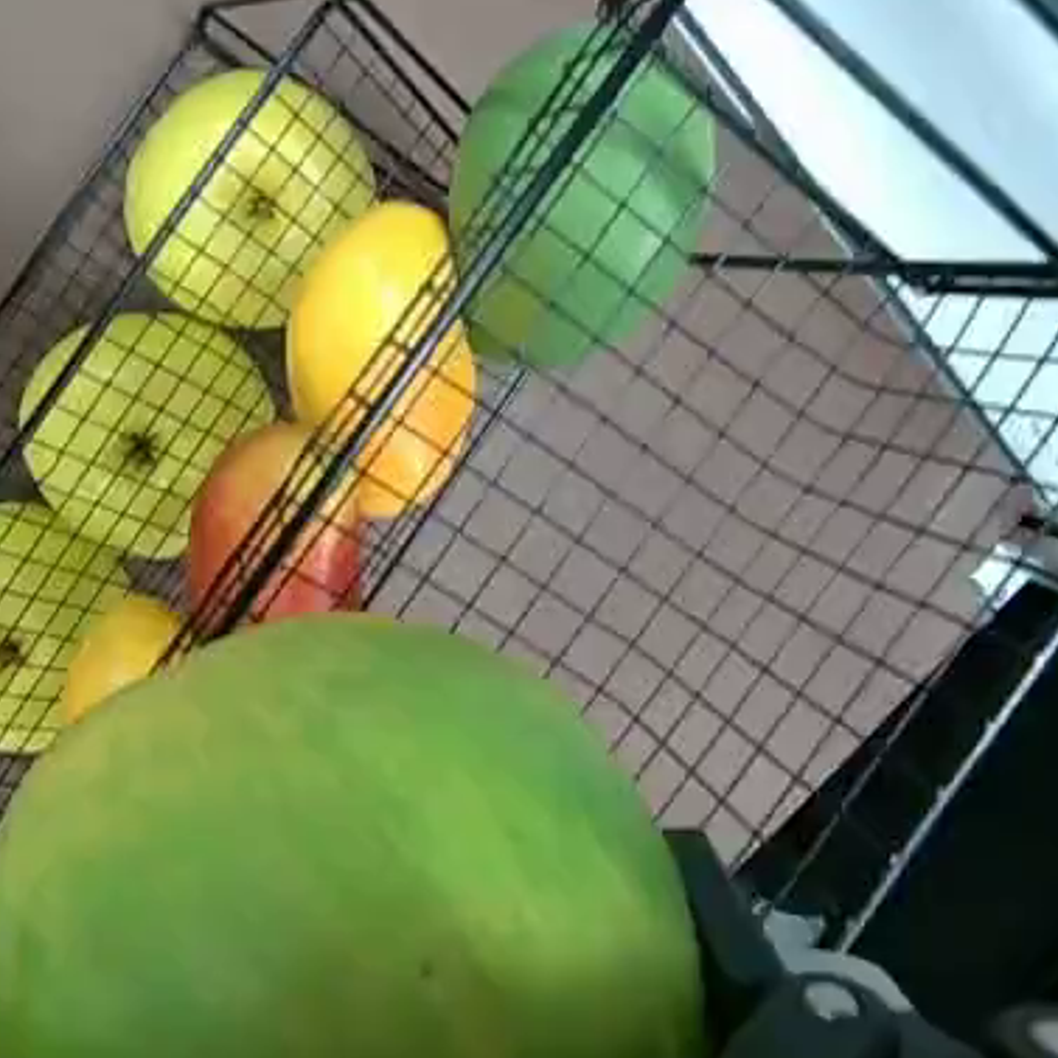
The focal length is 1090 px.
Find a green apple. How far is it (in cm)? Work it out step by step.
Pixel: (293, 175)
Edges: (166, 293), (313, 94)
Size in pixels = sqrt((313 - 166)^2 + (293 - 94)^2) = 247 px
Actual size: about 10.5 cm
Depth = focal length * actual size / size in pixels = 1090 * 10.5 / 247 = 46.3 cm
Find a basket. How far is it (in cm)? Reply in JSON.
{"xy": [792, 512], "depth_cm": 64.1}
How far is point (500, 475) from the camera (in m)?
0.59
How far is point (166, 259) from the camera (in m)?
0.46
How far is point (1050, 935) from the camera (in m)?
0.84
